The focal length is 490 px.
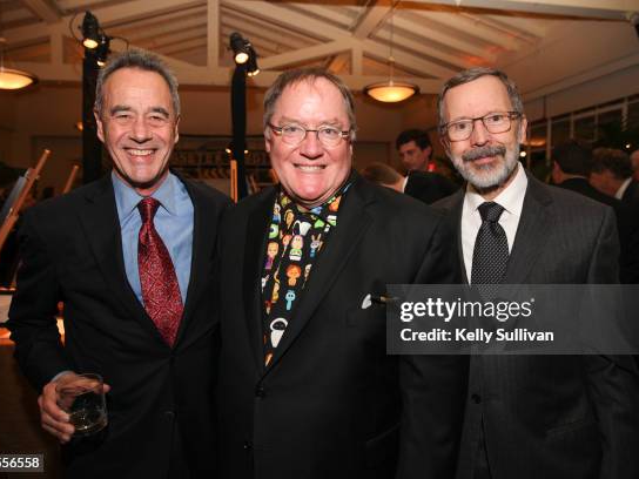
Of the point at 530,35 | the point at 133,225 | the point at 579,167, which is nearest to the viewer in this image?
the point at 133,225

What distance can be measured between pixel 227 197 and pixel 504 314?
1.10 meters

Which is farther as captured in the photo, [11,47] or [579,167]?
[11,47]

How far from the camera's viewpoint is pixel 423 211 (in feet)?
4.83

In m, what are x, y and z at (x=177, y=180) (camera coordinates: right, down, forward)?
(-0.53, -0.22, 1.85)

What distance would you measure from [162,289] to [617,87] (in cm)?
804

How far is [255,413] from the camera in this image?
138 cm

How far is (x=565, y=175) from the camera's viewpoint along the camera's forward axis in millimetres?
3441

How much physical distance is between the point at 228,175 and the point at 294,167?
1343 cm

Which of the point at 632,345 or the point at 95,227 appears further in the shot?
the point at 632,345

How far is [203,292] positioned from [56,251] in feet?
1.58

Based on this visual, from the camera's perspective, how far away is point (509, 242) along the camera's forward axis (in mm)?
1614

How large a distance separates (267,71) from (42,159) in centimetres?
960

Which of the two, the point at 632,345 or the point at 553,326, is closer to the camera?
the point at 553,326

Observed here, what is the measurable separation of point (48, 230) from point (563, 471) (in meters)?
1.77

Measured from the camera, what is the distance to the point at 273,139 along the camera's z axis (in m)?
1.59

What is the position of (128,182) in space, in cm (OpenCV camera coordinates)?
(-66, -20, 171)

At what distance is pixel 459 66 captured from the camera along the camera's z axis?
36.1 feet

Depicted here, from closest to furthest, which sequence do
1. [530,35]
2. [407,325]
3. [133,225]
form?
[407,325]
[133,225]
[530,35]

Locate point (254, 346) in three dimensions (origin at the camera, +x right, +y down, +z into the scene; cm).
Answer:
(-19, 31, 141)

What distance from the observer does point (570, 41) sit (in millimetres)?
8105

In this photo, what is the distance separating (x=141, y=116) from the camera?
164 cm

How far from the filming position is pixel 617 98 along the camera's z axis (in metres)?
7.41
